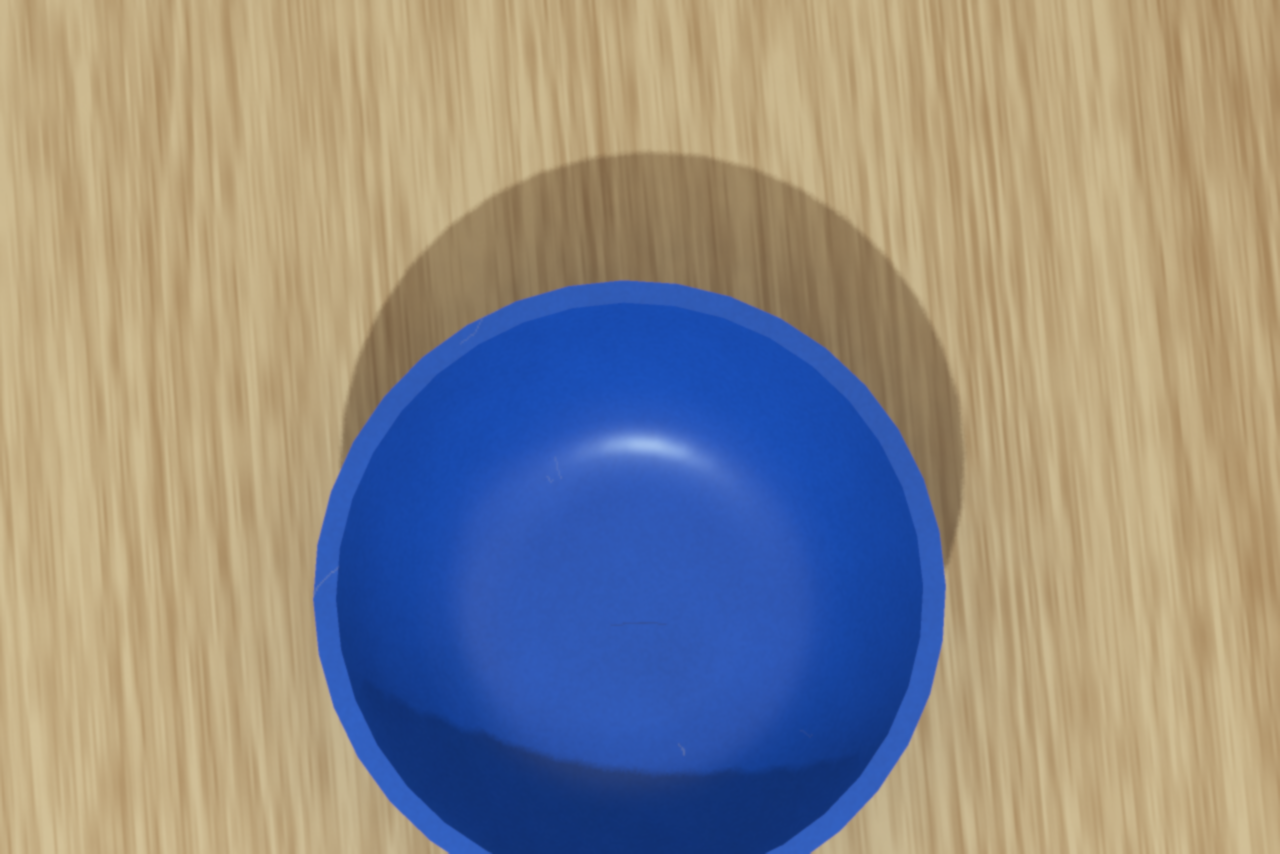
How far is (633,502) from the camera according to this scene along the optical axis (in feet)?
1.906

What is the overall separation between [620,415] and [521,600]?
0.029m

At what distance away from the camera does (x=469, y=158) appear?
59.1 centimetres

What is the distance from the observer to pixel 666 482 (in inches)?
22.89

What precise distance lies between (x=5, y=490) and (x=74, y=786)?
4.2 centimetres

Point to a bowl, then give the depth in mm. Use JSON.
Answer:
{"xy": [629, 582], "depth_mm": 580}

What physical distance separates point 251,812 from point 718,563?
0.238 ft

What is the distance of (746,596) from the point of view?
57.9 centimetres

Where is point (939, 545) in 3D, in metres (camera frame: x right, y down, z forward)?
(0.039, 0.016, 0.556)

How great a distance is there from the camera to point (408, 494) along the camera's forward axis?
22.43 inches

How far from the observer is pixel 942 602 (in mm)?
555

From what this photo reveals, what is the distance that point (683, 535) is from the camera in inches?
22.85

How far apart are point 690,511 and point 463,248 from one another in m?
0.049

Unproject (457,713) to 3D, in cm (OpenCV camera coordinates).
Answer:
(-2.5, 3.9, 57.3)

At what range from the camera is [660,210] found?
590 mm
